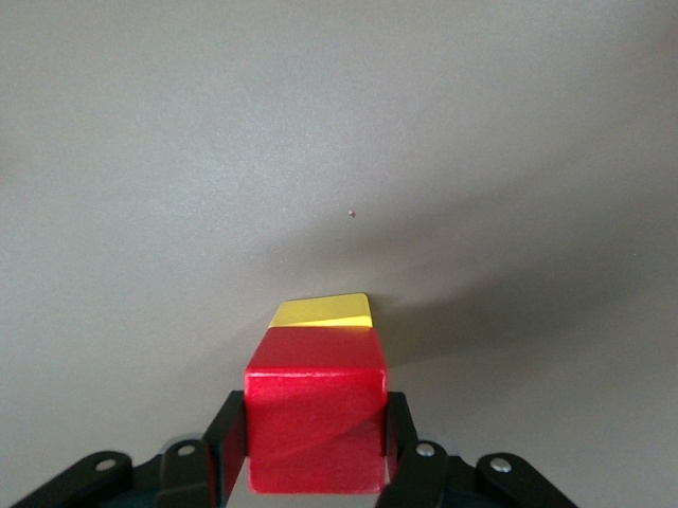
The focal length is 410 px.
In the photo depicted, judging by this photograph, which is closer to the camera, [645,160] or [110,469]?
[110,469]

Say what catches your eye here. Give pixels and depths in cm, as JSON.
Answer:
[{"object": "red block", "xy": [316, 412], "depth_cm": 14.9}, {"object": "yellow cube", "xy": [320, 311], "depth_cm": 21.4}]

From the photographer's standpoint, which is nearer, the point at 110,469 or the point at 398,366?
the point at 110,469

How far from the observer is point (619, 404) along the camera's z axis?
25.0cm

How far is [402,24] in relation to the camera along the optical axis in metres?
0.215

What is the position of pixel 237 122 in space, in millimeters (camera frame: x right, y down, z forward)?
(-57, -74, 222)

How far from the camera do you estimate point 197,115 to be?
222 mm

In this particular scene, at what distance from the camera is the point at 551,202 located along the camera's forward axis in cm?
23.0

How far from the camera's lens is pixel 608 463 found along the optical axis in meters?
0.256

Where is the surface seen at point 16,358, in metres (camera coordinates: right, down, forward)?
(-0.194, 0.059, 0.243)

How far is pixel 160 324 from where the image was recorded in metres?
0.240

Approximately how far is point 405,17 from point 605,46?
0.108 metres

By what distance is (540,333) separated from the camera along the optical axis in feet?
0.795

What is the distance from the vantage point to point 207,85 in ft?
0.719

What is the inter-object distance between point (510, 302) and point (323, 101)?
156 millimetres

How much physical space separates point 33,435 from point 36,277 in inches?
3.92

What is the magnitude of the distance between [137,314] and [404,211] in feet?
0.544
